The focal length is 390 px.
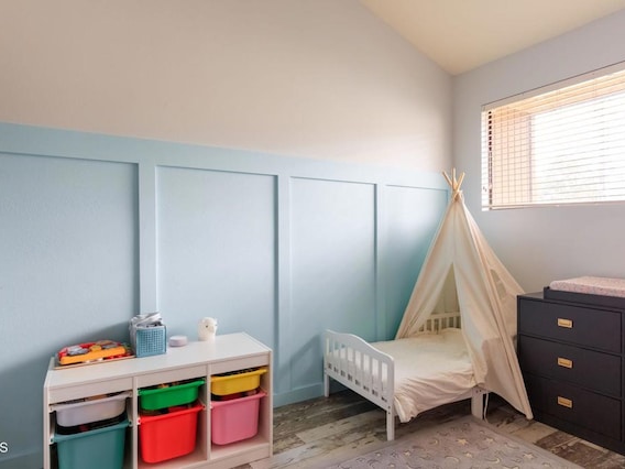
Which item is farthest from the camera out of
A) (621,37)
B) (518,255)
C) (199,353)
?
(518,255)

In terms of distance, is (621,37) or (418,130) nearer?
(621,37)

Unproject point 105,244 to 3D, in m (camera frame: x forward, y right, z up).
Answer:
(2.23, -1.18, -0.06)

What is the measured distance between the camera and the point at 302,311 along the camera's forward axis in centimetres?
288

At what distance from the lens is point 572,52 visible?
281cm

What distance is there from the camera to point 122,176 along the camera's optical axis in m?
2.28

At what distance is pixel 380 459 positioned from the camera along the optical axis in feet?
7.07

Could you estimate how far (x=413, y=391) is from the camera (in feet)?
7.69

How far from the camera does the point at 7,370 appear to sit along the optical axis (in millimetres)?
2008

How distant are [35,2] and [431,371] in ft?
9.91

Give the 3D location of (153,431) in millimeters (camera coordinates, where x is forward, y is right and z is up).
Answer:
(1969, -794, -981)

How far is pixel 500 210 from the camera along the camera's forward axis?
10.9ft

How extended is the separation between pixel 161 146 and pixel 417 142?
7.06 ft

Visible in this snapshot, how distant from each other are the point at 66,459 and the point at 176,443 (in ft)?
1.59

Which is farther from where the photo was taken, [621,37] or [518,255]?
[518,255]

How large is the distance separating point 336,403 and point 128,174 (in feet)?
6.78

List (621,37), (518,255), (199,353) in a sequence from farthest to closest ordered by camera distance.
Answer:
(518,255) → (621,37) → (199,353)

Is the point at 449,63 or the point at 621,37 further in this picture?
the point at 449,63

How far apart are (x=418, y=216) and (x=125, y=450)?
2.70 m

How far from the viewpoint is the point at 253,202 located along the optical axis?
2.68 meters

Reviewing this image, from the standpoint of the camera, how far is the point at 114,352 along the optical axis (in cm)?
204

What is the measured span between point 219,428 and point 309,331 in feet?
3.20

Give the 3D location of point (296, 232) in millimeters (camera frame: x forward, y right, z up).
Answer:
(2852, -115, 12)
